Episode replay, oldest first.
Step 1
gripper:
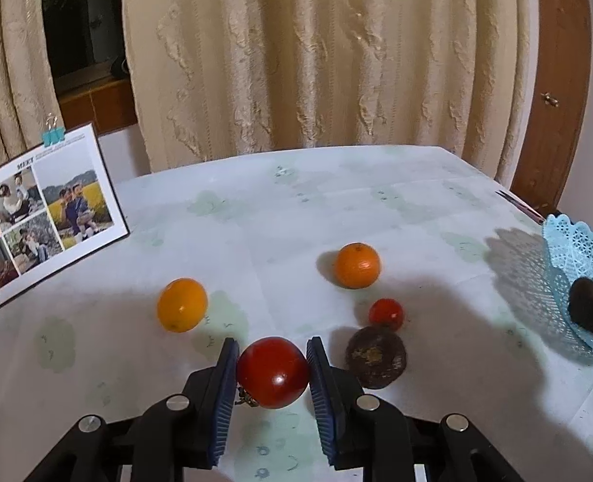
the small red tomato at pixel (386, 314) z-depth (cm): 20
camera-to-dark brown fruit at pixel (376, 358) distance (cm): 17
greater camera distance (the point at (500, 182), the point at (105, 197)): point at (500, 182)
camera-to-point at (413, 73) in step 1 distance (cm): 68
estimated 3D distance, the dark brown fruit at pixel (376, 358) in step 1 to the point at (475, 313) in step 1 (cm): 12
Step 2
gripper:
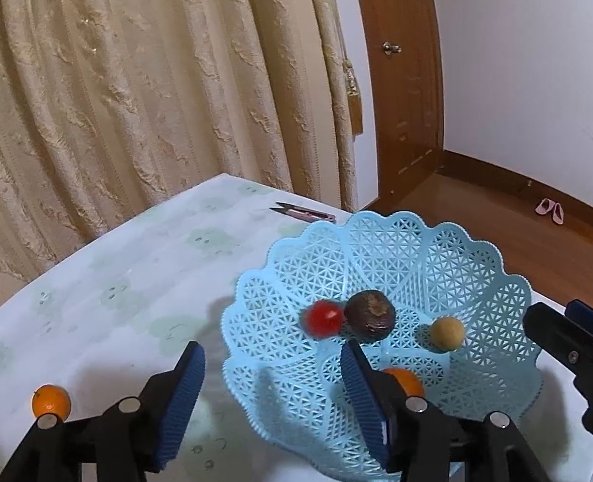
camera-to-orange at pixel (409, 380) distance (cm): 15
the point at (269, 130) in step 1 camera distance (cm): 69
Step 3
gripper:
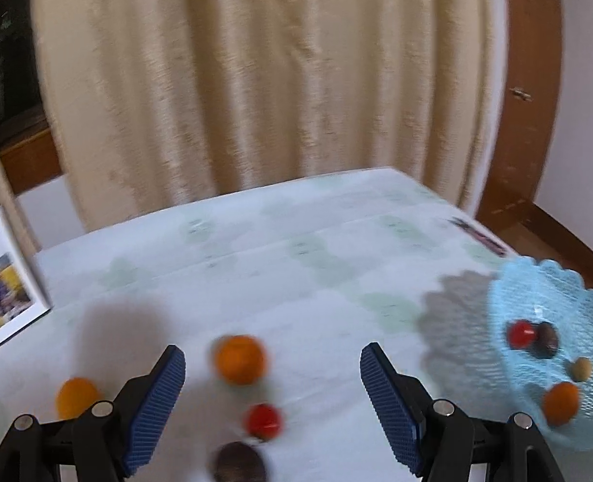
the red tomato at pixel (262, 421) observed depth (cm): 17
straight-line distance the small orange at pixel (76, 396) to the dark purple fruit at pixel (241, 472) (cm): 14
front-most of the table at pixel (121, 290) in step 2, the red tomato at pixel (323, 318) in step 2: red tomato
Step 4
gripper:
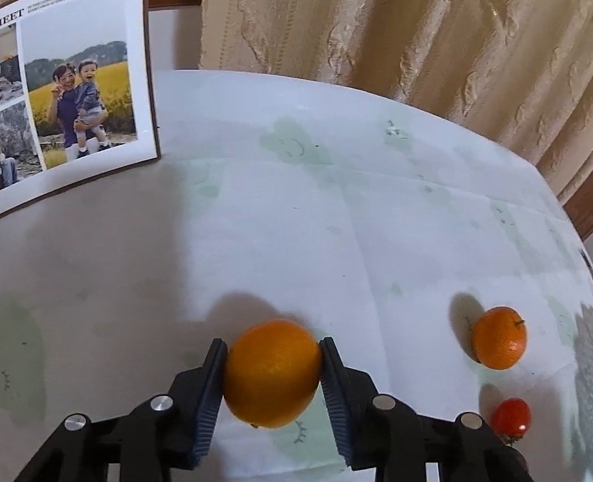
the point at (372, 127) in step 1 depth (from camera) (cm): 66
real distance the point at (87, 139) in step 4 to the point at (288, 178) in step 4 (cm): 14
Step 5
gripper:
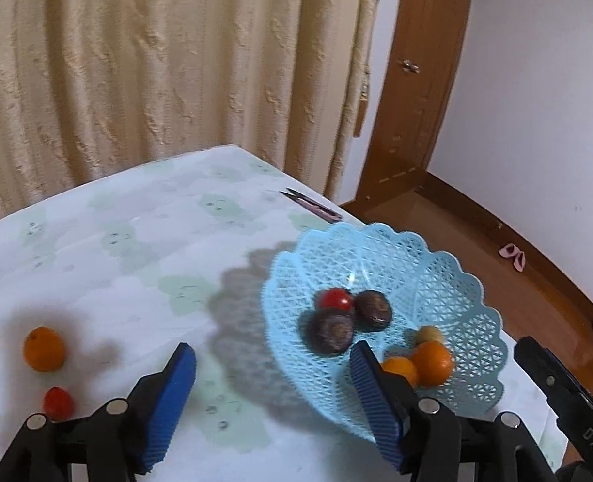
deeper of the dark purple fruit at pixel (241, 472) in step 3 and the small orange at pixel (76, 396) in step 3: small orange
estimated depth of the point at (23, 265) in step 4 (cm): 12
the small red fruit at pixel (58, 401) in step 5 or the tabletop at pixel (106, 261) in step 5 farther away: tabletop
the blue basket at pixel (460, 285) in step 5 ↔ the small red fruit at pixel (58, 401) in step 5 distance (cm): 36
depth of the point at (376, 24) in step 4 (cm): 43
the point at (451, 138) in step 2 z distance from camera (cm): 204
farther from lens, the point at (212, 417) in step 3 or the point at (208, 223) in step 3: point at (208, 223) in step 3
